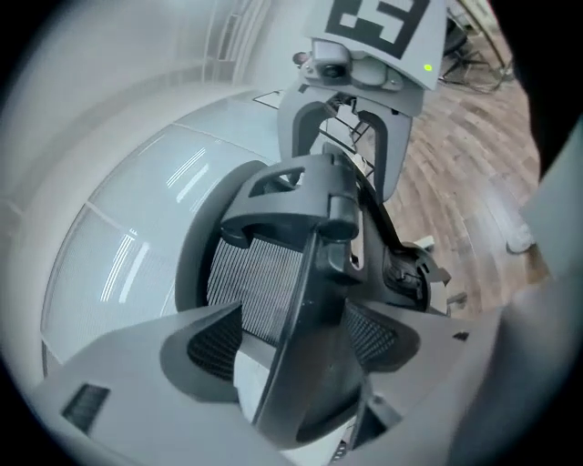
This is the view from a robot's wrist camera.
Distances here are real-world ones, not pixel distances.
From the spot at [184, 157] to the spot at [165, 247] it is 73.2 cm.
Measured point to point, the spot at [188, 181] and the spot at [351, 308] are 110.2 cm apart.
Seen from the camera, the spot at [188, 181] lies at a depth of 77.9 cm.
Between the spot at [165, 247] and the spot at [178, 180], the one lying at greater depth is the spot at [178, 180].
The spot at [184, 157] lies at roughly 83.2 cm from the camera.
